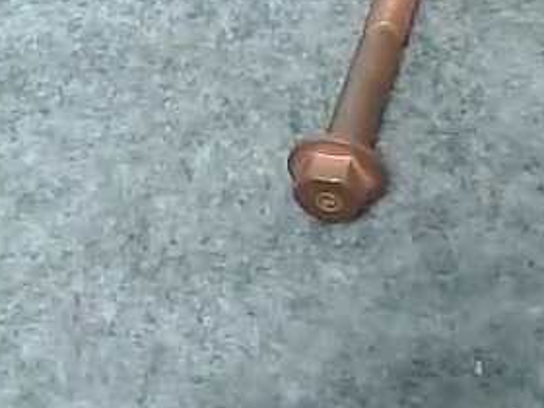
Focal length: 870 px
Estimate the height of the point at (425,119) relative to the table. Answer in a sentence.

It's 0.0 centimeters up.

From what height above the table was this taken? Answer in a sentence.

It's 16.8 centimeters up.

